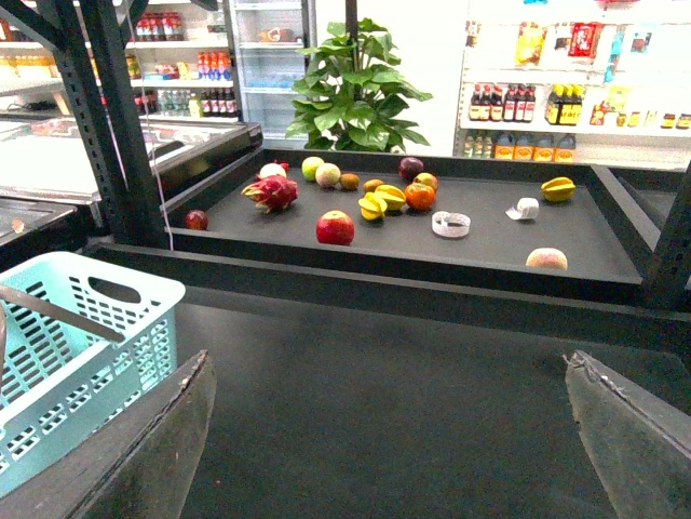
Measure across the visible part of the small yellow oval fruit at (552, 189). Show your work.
Actual size: about 9.6 cm
Edge pixels: (541, 189), (574, 189)
Size in pixels = 574 - 541 = 33 px
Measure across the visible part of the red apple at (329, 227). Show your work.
Actual size: about 9.2 cm
Edge pixels: (315, 227), (354, 227)
Size in pixels = 354 - 315 = 39 px
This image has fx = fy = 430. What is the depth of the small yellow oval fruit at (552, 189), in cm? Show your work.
Distance from the camera = focal length * actual size / size in pixels = 430 * 9.6 / 33 = 125.1 cm
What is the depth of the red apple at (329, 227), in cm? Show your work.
Distance from the camera = focal length * actual size / size in pixels = 430 * 9.2 / 39 = 101.4 cm
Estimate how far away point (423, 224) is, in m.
1.15
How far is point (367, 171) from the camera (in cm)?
152.6
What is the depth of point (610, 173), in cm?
132.5
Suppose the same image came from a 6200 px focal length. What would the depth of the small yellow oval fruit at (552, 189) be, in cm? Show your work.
Distance from the camera = focal length * actual size / size in pixels = 6200 * 9.6 / 33 = 1803.6 cm
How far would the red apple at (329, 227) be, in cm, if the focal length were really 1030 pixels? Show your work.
Distance from the camera = focal length * actual size / size in pixels = 1030 * 9.2 / 39 = 243.0 cm
